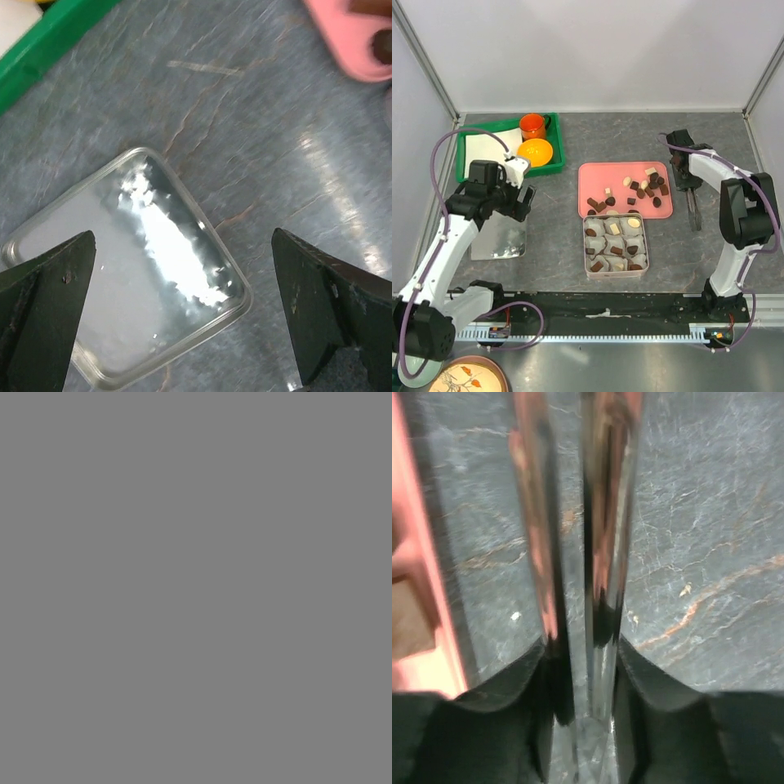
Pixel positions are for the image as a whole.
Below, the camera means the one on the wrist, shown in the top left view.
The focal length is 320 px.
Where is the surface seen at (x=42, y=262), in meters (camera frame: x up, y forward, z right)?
(-0.021, 0.101, -0.050)

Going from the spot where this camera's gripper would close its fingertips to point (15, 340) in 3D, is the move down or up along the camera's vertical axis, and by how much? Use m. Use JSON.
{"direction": "down", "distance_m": 0.018}

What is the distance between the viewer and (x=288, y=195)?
0.293 metres

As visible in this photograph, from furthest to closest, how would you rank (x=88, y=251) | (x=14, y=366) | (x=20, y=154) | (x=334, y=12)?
(x=20, y=154), (x=334, y=12), (x=88, y=251), (x=14, y=366)

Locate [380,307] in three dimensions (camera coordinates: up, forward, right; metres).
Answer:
(-0.023, 0.067, 0.038)

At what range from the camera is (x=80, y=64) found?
288 millimetres

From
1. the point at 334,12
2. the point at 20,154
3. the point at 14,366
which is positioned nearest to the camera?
the point at 14,366

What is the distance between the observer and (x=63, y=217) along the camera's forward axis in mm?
303

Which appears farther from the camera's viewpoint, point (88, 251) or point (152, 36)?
point (152, 36)

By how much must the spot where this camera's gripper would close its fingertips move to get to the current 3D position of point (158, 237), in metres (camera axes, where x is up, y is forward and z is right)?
(-0.021, 0.152, -0.029)

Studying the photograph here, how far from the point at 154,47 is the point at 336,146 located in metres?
0.185

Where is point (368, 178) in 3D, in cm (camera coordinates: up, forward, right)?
(1.6, 28.9, 15.4)

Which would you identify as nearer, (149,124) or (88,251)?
(88,251)

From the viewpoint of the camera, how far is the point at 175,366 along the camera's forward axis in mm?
316

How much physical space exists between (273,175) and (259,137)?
0.118ft

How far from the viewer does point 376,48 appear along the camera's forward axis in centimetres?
26.8

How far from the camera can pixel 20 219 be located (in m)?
0.306

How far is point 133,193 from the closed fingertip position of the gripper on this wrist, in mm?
159

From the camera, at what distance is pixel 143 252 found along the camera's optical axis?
30.3 cm

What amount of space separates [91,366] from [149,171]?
0.206 m

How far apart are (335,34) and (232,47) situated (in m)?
0.088

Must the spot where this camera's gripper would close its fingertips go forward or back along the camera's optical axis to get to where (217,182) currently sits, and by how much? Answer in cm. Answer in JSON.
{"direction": "forward", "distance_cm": 14.5}

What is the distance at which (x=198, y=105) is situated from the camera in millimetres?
288

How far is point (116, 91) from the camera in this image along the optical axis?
289 mm

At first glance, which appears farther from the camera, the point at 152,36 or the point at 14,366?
the point at 152,36

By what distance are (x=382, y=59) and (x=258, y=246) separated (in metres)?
0.190

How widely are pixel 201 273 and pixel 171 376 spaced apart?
0.112 m
